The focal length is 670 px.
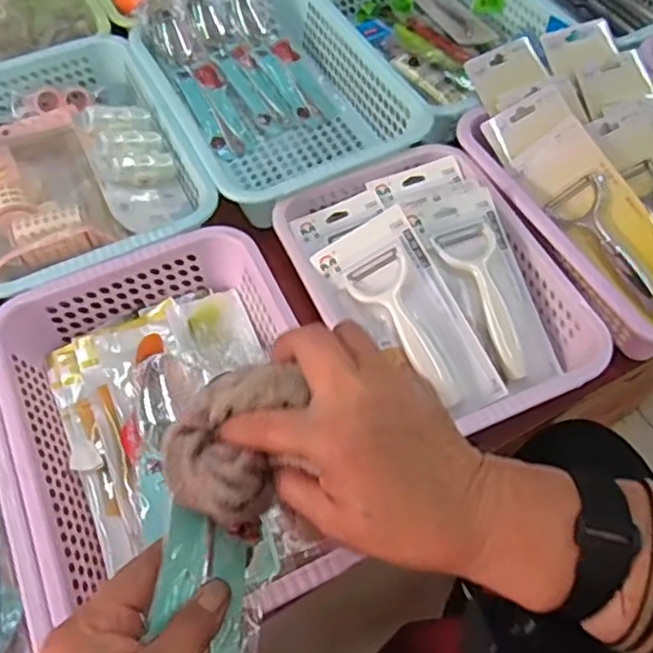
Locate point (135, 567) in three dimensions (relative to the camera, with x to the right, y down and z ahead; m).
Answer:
(-0.092, 0.116, 0.324)

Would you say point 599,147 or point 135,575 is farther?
point 599,147

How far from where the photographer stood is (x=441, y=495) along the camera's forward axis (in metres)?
0.315

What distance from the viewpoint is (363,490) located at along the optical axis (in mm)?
314

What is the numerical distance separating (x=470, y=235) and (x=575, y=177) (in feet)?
0.441

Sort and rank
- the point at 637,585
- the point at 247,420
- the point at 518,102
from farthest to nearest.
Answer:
1. the point at 518,102
2. the point at 247,420
3. the point at 637,585

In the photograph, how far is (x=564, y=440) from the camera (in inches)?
24.80

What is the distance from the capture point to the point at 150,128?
74.7 cm

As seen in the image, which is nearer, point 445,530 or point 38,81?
point 445,530

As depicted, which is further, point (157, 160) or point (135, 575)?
point (157, 160)

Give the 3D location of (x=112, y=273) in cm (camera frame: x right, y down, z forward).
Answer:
(-20.3, -5.0, 63.9)

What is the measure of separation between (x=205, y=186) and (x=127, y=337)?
0.558 feet

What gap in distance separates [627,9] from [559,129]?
40.3cm

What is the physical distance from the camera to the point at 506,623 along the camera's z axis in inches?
12.60

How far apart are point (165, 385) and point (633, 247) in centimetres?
45.5

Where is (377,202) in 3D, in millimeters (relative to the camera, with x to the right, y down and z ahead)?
(52, -128, 693)

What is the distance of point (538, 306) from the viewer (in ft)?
2.083

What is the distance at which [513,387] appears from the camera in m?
0.612

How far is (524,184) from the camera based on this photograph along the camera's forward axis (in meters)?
0.682

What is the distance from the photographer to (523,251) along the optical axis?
0.648m

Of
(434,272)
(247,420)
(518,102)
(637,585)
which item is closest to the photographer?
(637,585)

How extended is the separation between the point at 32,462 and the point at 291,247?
11.53 inches

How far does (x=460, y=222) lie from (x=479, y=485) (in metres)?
0.367
